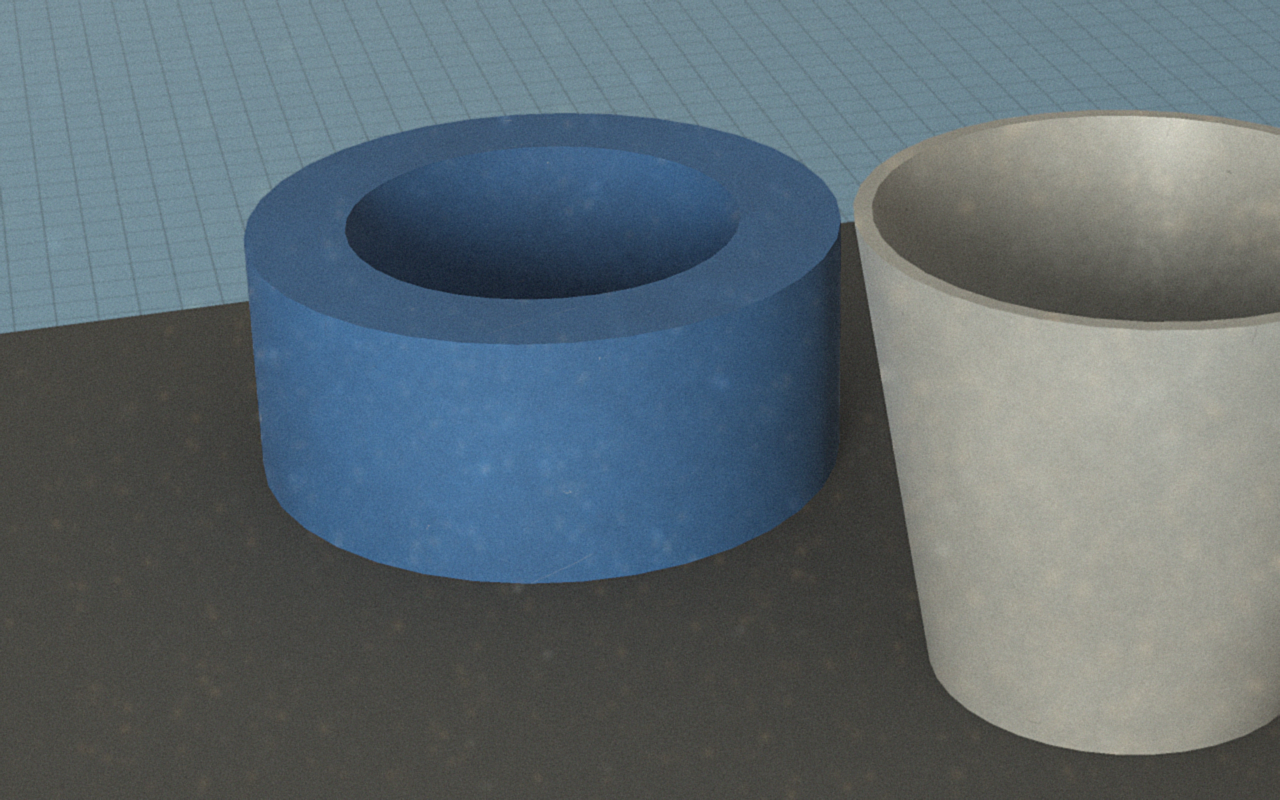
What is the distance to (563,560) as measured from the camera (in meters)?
0.538

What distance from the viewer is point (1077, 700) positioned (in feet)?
1.574

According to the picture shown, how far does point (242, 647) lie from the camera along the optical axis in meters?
0.522

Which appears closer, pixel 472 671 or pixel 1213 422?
pixel 1213 422

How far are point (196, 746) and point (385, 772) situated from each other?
33 mm

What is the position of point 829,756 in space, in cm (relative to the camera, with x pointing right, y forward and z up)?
(3.1, 48.6, -5.8)

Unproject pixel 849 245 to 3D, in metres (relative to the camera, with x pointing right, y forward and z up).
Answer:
(0.048, 0.676, 0.035)

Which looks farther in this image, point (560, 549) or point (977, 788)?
point (560, 549)

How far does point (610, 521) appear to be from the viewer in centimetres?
53.6

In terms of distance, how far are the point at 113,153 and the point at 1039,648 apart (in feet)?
7.003

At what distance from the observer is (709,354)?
0.530m

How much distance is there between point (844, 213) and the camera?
7.797 feet

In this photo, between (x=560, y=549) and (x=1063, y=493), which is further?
(x=560, y=549)

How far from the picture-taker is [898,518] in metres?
0.559

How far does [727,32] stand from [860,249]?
232.5 centimetres

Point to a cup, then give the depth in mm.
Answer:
(1085, 430), 449 mm

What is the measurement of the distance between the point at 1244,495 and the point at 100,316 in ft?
6.052

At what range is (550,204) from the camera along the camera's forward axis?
609mm
